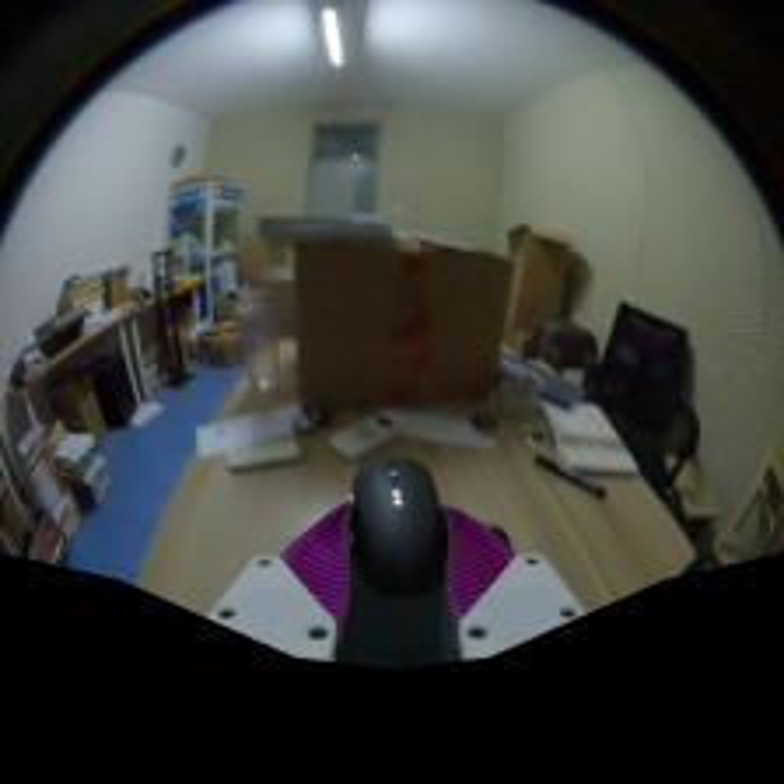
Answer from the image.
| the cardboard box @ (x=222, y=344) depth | 2.32 meters |
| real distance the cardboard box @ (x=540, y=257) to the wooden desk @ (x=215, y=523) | 2.32 meters |
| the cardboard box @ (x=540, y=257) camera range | 1.87 meters |
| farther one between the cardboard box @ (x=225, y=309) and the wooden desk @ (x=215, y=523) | The cardboard box |
